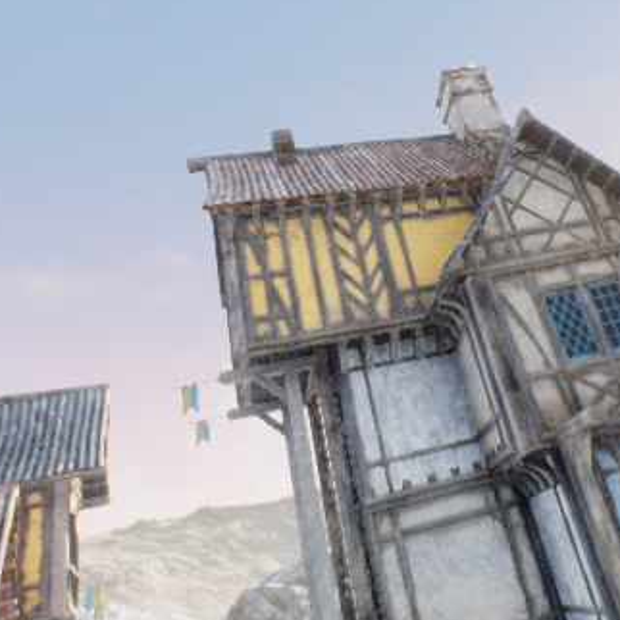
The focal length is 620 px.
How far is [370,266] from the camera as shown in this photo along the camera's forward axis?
12.8 m

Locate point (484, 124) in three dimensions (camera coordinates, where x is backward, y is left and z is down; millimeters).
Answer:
(-16022, -4846, -5150)

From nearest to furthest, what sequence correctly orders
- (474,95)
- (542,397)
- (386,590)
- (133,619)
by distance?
(542,397) → (386,590) → (474,95) → (133,619)

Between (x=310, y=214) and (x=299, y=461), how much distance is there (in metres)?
4.89

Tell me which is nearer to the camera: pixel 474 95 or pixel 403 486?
pixel 403 486

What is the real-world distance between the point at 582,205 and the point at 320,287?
5466 millimetres

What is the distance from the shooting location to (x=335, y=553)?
46.3ft

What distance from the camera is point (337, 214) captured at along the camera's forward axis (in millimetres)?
13268

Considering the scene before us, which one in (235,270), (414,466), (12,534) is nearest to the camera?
(414,466)

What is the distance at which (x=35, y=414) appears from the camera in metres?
20.1

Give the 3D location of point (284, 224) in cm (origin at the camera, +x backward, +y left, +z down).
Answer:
(-1303, 49, -185)

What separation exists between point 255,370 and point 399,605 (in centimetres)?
477

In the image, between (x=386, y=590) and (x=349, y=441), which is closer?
(x=386, y=590)

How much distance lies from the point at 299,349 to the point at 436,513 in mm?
3879

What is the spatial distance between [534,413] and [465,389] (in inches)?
102

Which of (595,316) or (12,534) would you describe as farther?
(12,534)

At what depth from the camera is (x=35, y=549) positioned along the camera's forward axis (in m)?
17.5

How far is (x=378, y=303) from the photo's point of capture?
1250 cm

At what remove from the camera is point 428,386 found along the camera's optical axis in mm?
12508

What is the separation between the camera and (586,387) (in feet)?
32.9

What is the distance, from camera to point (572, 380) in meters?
10.1

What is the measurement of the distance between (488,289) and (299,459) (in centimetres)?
466

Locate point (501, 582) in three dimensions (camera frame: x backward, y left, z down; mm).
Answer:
(-11226, -3396, 4615)
